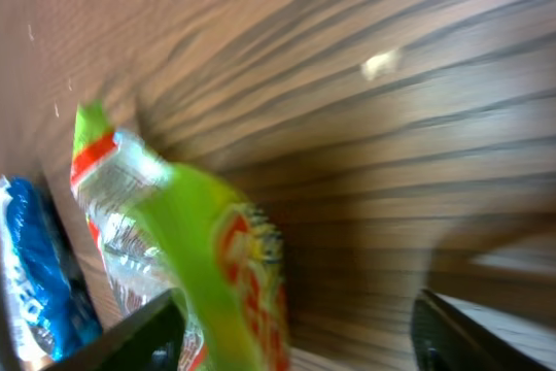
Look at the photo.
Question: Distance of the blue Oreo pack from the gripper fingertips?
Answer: That's about 289 mm.

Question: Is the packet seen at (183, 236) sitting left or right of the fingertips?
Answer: Left!

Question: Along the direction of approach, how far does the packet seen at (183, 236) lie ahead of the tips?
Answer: Roughly 8 mm ahead of the tips.

